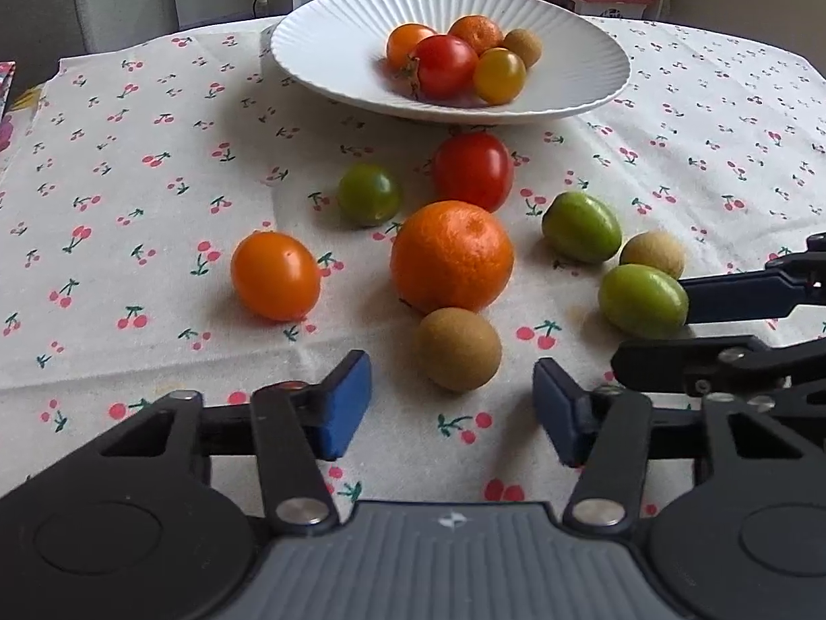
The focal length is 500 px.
If the green tomato seen at (367, 195) were turned to face the green fruit seen at (581, 228), would it be facing to the left or right in the photo?
right
Suppose the green fruit seen at (581, 228) is centered in the frame; which way should the camera turn to center the green tomato seen at (367, 195) instead, left or right?
left
